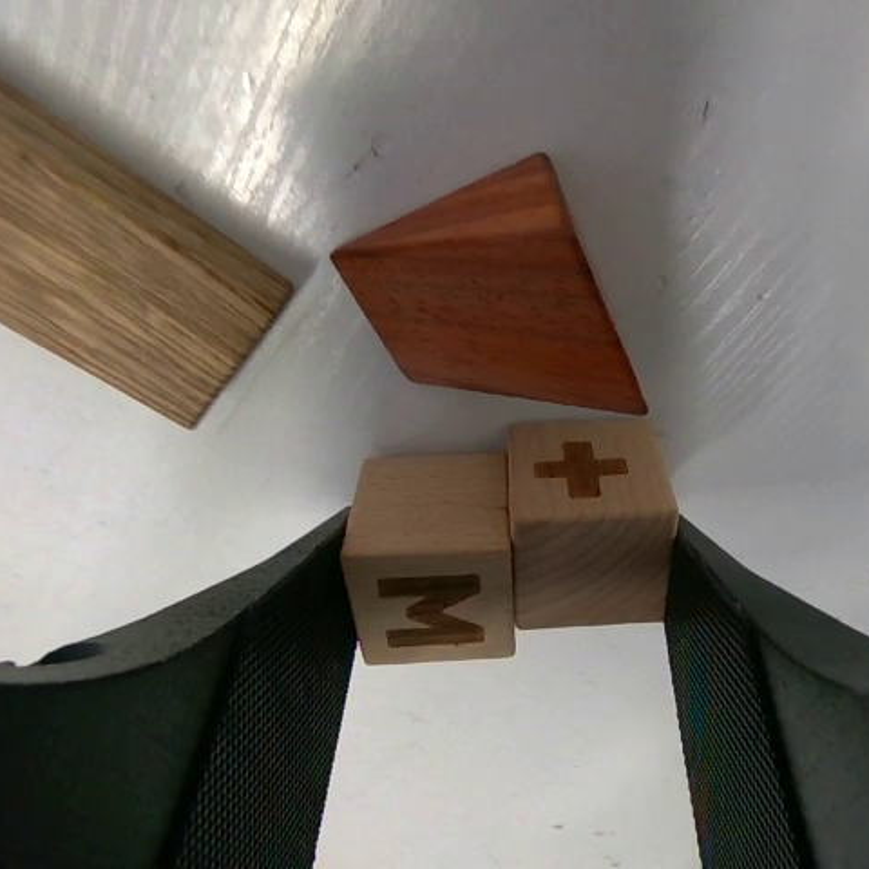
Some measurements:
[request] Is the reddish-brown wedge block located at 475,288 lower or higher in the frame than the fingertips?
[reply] Higher
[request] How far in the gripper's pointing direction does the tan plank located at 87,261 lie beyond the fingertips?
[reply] 0.3 inches
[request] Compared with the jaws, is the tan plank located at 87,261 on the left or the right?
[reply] Left
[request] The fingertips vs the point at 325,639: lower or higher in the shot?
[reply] Higher
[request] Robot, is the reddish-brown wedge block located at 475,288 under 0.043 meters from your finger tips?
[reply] Nope
